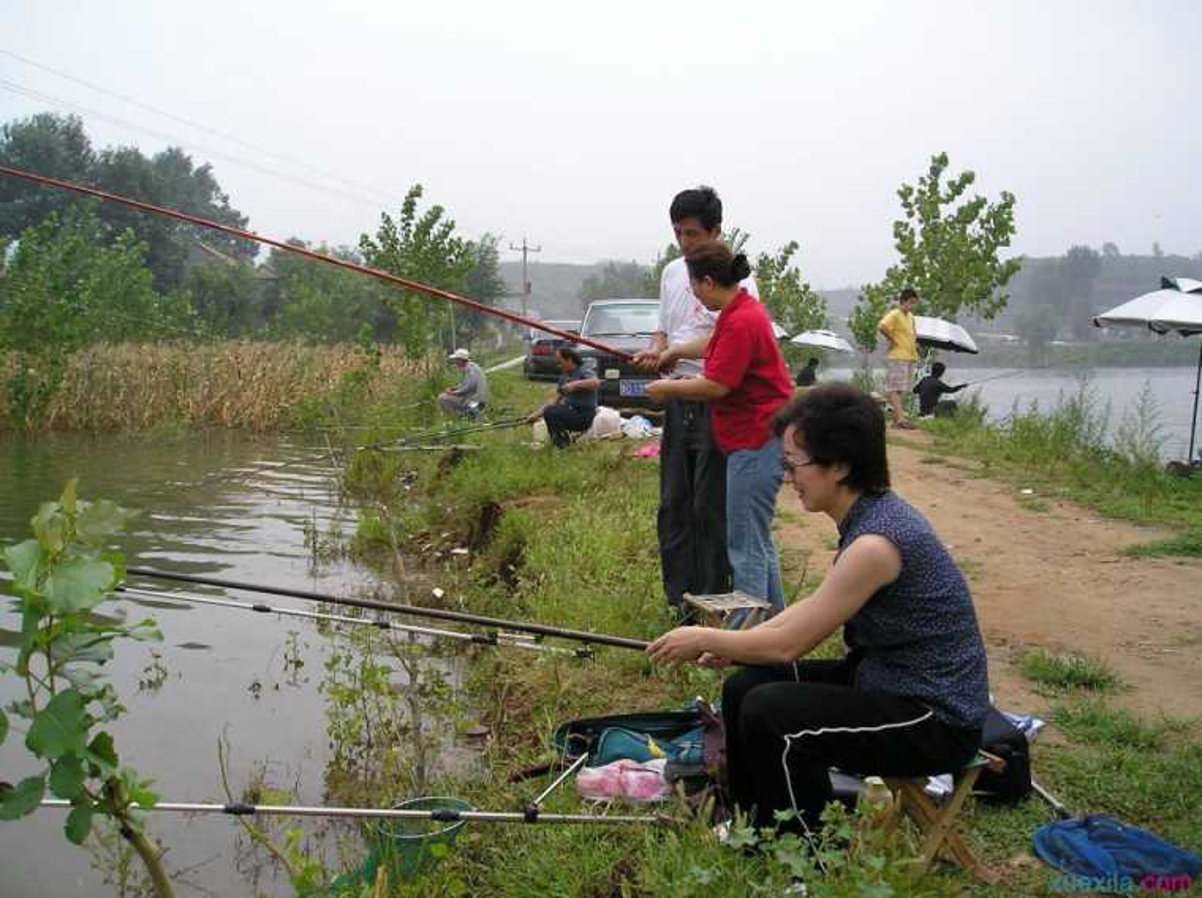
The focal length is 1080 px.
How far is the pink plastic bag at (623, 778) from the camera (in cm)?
364.3
